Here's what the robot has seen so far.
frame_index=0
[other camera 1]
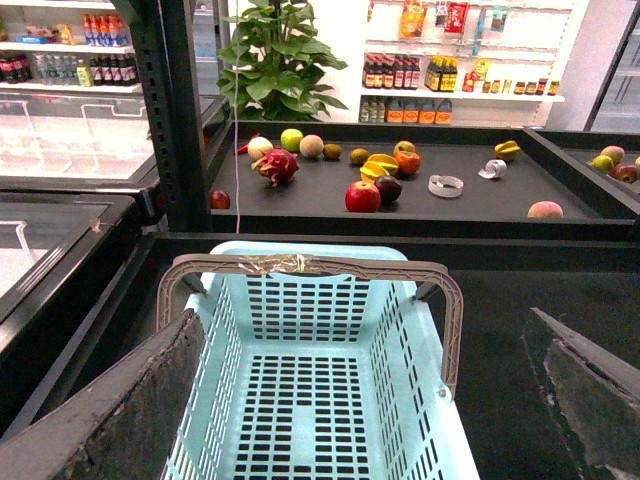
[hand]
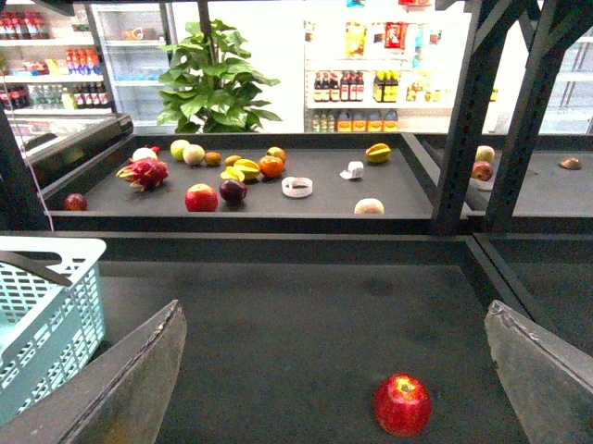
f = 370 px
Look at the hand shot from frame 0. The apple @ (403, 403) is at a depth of 48.6 cm.
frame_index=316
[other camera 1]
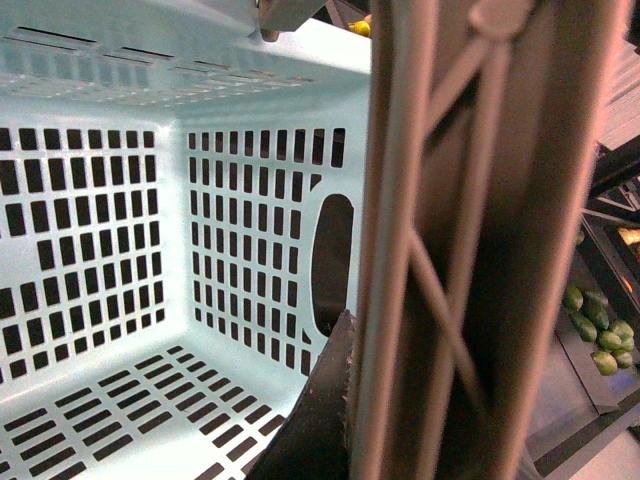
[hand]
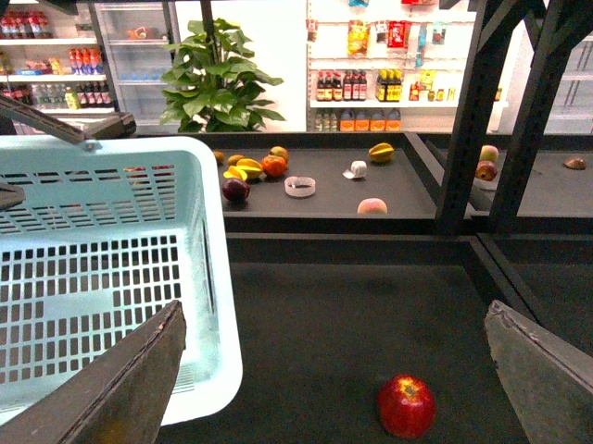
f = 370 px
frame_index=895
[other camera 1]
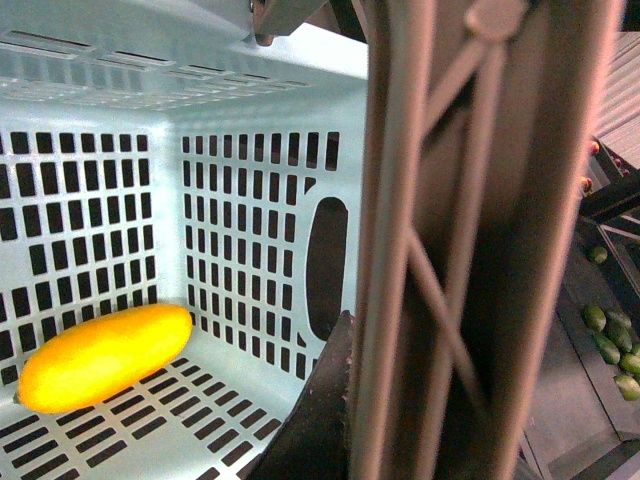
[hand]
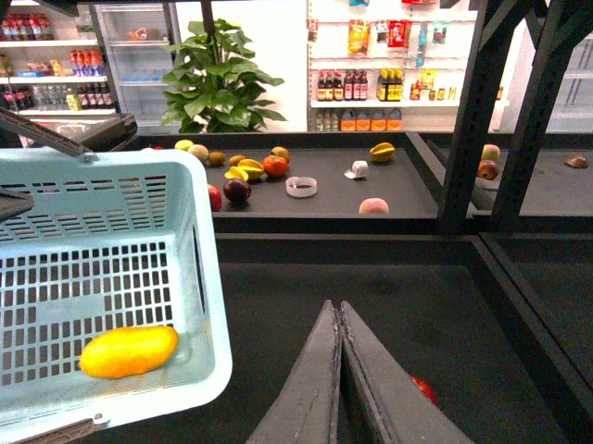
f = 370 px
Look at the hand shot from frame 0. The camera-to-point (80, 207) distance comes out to 104.9 cm.
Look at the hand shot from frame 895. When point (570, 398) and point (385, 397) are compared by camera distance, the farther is point (570, 398).
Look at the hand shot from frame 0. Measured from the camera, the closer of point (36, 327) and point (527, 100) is point (36, 327).
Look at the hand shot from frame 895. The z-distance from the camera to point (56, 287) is 53.0 cm.
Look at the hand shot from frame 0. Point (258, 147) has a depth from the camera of 157.5 cm.
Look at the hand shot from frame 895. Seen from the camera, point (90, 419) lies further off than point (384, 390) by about 25.3 cm.
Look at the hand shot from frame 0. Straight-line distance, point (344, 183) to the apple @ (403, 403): 86.0 cm.
